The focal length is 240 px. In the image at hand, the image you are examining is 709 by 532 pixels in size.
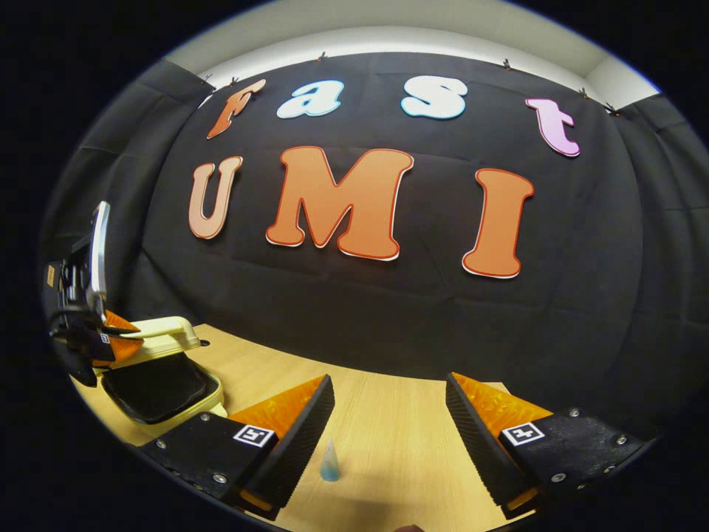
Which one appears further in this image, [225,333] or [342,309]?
[225,333]

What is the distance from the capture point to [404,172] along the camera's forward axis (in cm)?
51.4

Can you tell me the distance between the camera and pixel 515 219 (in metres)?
0.467

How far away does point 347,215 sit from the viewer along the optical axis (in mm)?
555

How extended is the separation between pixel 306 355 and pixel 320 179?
0.574 m

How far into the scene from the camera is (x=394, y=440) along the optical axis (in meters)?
0.347

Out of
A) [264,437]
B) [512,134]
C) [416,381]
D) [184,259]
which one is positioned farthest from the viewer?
[184,259]

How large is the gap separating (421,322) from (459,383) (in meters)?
0.466

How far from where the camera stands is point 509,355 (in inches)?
20.58

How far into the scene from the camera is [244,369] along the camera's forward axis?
1.850ft

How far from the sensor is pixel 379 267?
1.830ft

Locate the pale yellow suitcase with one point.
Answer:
(159, 385)

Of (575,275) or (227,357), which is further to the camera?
(227,357)

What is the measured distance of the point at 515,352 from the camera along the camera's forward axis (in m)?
0.516

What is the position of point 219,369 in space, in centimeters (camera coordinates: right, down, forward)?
(-39.3, 31.9, 53.1)

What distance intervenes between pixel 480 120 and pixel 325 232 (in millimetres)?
539

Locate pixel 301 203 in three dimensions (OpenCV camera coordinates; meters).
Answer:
(-0.138, -0.180, 0.582)

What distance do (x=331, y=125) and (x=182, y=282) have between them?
80.7 centimetres
